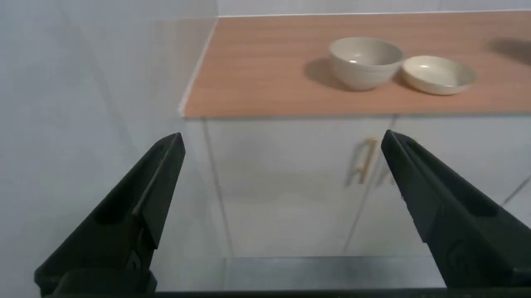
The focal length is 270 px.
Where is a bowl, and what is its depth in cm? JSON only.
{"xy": [367, 57], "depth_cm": 57.1}
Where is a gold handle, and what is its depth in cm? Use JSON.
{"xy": [371, 141], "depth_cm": 56.0}
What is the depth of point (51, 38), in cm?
20.3
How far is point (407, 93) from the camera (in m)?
0.521
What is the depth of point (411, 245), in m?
0.907
